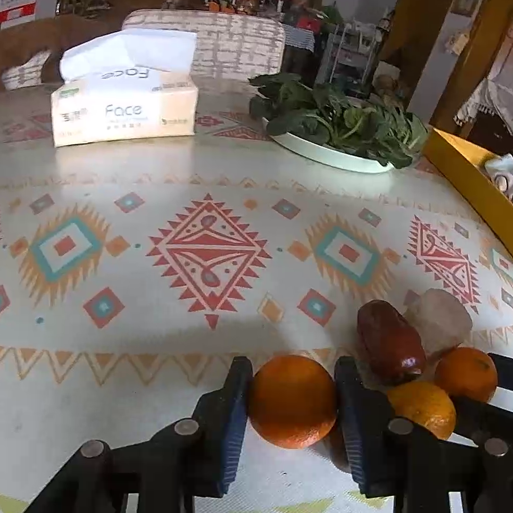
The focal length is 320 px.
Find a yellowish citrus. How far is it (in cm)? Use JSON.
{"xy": [423, 408], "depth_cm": 11.2}
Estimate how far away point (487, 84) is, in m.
1.253
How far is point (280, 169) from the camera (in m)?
0.271
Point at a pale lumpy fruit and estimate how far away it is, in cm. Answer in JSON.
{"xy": [439, 320], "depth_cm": 15.1}
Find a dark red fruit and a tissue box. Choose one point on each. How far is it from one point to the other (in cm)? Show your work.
Dark red fruit: at (392, 342), depth ≈ 13.7 cm
Tissue box: at (123, 111), depth ≈ 22.1 cm
Offset across the image ≈ 26.1 cm
Depth offset = 22.1 − 13.7 = 8.4 cm
Straight-line distance = √(offset across the image² + depth offset²) = √(26.1² + 8.4²) = 27.4 cm
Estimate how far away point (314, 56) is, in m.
3.216
